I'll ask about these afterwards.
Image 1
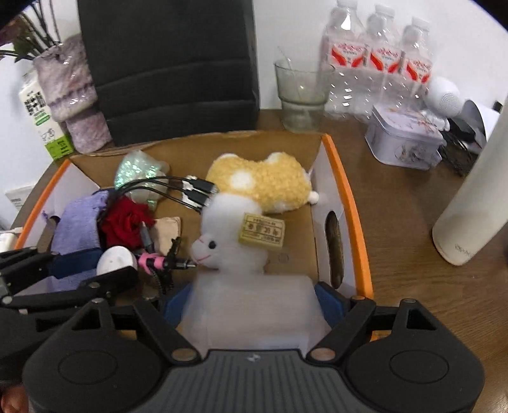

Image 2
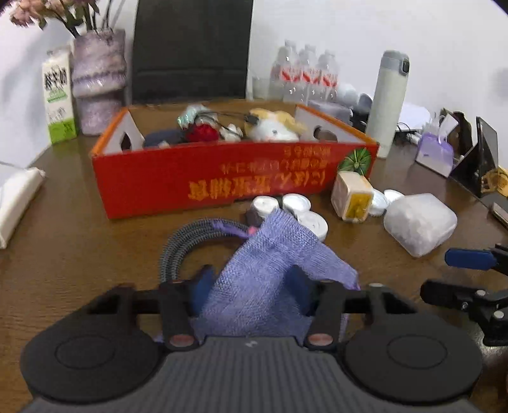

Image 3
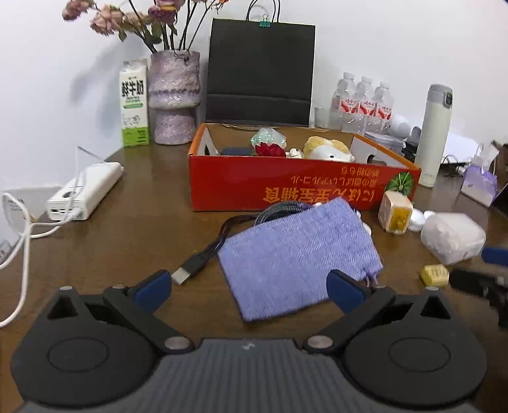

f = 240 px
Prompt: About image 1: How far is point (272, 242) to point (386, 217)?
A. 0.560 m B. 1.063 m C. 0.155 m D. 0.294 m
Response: C

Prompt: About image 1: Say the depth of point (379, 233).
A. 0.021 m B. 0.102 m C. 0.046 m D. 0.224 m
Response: D

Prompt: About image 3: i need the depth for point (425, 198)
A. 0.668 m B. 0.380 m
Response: B

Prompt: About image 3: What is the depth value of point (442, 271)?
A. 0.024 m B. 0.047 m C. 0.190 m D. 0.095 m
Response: C

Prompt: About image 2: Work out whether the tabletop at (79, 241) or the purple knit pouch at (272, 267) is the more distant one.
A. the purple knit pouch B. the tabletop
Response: B

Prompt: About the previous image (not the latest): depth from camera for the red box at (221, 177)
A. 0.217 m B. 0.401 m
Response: A

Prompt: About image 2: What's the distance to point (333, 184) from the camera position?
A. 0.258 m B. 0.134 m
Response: A

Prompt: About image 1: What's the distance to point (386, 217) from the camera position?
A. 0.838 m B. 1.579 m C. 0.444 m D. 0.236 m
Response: D

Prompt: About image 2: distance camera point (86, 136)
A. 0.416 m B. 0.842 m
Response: A

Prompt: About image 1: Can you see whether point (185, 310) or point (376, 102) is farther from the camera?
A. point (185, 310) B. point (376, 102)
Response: B

